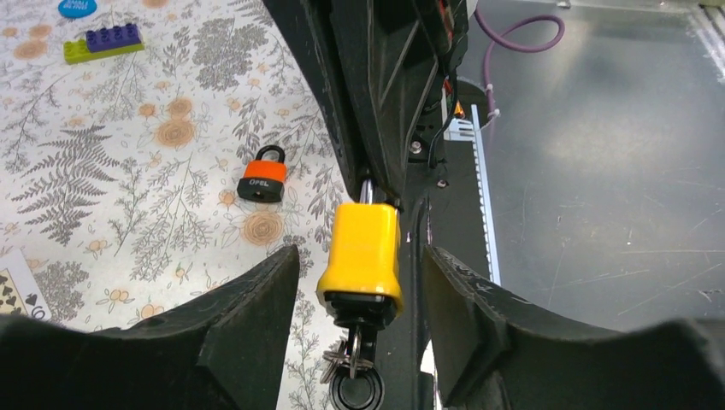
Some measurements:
Input: How far into the scene is the orange padlock, counting from the camera? Answer in a sentence.
Output: The picture puts the orange padlock at a depth of 0.375 m.
Input: what sideways move puts the gripper in line with the orange padlock? Answer in a sentence.
Output: The side-to-side move that centers the gripper on the orange padlock is 0.104 m left.
